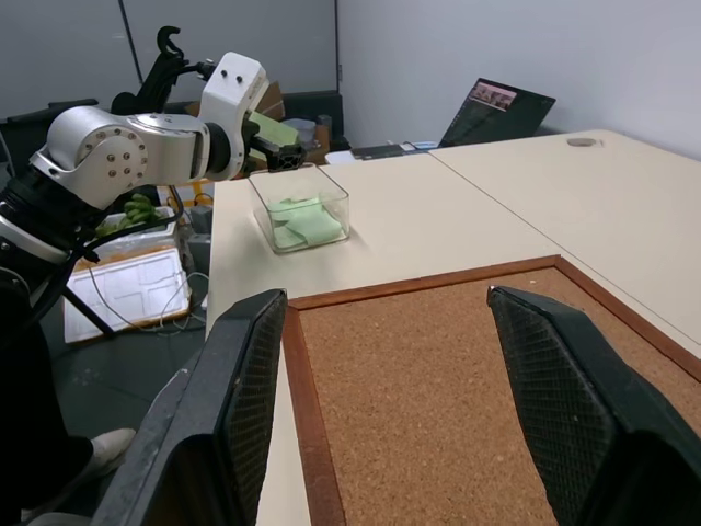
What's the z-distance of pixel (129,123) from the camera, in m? Looking through the camera, pixel (129,123) is about 0.33 meters away.
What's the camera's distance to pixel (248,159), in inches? The distance from the camera to pixel (248,159) is 19 inches.
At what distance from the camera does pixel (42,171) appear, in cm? Pixel (42,171) lies at roughly 31 centimeters from the camera.
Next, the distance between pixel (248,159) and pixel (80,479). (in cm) From pixel (248,159) to pixel (80,479) it is 93 centimeters.
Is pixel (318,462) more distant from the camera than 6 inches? yep
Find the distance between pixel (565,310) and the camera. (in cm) The estimated depth of pixel (565,310) from the camera is 8 centimeters.
